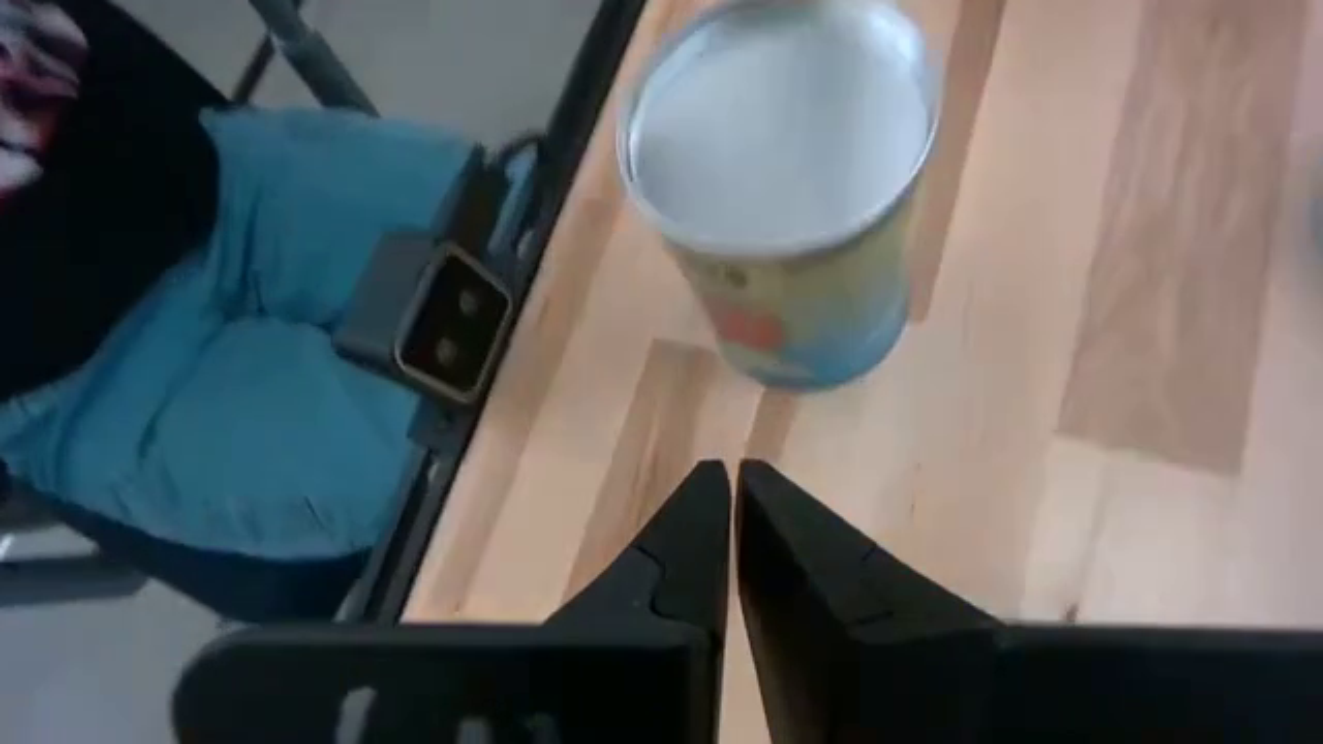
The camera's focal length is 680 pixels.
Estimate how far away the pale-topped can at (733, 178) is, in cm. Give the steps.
True size ≈ 5.9 cm
Endpoints: (624, 161), (907, 206)
Size in the image = sqrt((907 - 624)^2 + (206 - 161)^2) = 287 px
Distance = focal length * true size / size in the image = 680 * 5.9 / 287 = 14.0 cm
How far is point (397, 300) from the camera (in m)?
0.21
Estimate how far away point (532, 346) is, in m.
0.25
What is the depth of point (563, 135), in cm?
26.9
